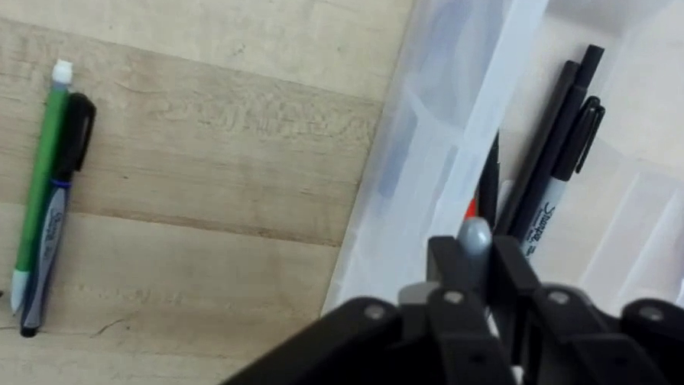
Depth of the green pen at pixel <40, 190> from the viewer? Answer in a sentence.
The distance from the camera to the green pen at pixel <40, 190> is 29.3 centimetres.
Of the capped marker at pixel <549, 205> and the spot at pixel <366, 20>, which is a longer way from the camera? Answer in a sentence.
Between the capped marker at pixel <549, 205> and the spot at pixel <366, 20>, the one lying at greater depth is the capped marker at pixel <549, 205>.
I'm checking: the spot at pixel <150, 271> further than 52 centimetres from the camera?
no
